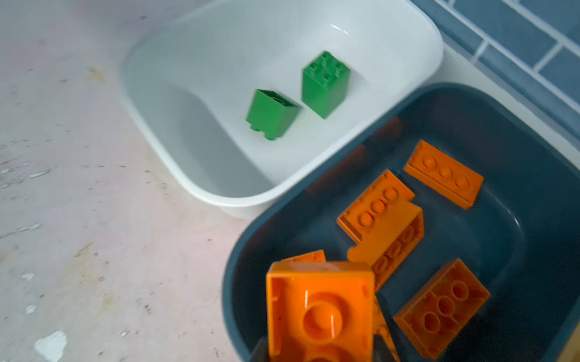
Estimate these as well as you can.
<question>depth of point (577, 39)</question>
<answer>Depth: 9.8in.</answer>
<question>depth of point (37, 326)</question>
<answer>Depth: 8.3in.</answer>
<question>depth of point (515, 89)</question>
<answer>Depth: 12.5in.</answer>
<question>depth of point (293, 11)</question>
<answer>Depth: 11.3in.</answer>
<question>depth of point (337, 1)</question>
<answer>Depth: 11.3in.</answer>
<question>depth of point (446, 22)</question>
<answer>Depth: 13.7in.</answer>
